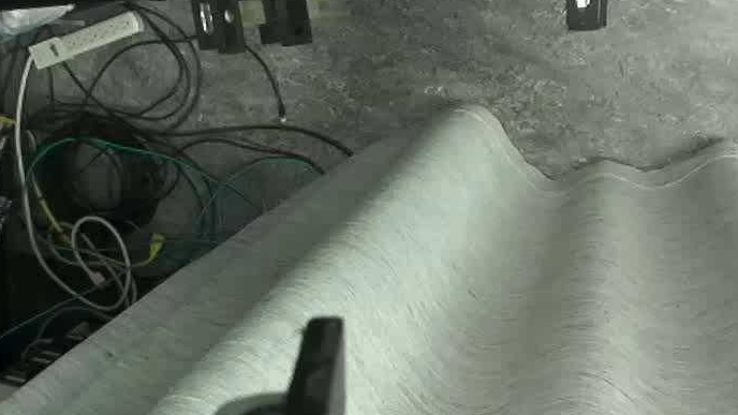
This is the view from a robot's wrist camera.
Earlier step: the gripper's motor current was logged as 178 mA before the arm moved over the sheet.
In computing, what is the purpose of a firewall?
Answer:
Filtering network traffic for security.
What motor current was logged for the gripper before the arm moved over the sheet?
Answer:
The logged motor current was 178 mA.
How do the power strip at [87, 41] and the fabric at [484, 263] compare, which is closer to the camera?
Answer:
fabric
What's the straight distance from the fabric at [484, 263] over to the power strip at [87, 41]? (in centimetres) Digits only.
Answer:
131.3
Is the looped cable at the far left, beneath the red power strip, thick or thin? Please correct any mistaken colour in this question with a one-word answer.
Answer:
White.
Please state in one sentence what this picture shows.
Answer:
The picture shows a large, pale, rippled sheet of material lying over a mottled grey surface, with a tangle of cables and a power strip on the left.
